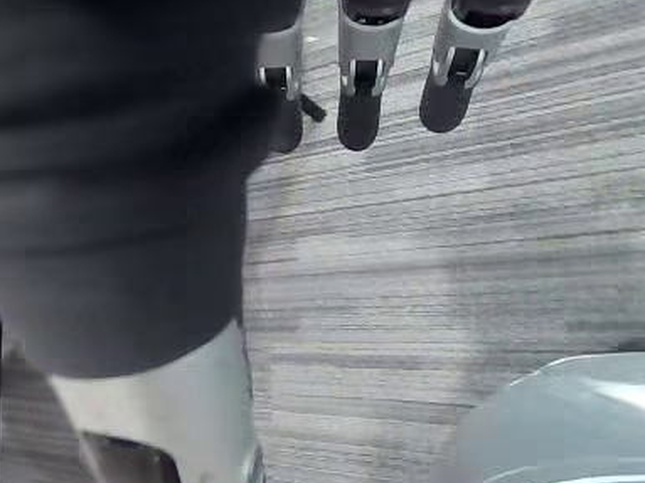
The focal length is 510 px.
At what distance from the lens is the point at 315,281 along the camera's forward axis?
2.334 feet

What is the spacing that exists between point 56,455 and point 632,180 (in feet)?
3.194

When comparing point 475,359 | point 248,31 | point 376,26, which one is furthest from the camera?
point 475,359

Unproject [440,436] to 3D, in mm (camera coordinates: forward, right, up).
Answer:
(604, 140, -233)

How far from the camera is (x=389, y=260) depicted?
0.670 meters

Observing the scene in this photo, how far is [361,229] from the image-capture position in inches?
27.35

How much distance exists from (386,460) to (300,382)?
5.91 inches

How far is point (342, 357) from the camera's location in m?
0.674

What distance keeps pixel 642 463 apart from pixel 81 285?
143mm

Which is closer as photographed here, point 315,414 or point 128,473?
point 128,473

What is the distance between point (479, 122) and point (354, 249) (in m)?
0.220

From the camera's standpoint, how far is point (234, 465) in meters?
0.072

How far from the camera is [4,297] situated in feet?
0.191

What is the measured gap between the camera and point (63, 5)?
0.045 meters

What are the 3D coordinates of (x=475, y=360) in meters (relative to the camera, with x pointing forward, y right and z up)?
(0.601, 0.178, -0.140)

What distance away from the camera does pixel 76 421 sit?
0.067 metres

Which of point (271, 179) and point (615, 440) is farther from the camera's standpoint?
point (271, 179)

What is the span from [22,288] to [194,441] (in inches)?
1.19

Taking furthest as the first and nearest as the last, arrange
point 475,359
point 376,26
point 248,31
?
point 475,359 > point 376,26 > point 248,31

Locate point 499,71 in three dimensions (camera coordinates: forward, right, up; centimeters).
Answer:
(64.9, 21.3, 20.6)

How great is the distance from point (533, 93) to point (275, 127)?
62.7 centimetres

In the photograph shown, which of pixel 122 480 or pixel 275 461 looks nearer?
pixel 122 480

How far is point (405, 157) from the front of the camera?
685 mm
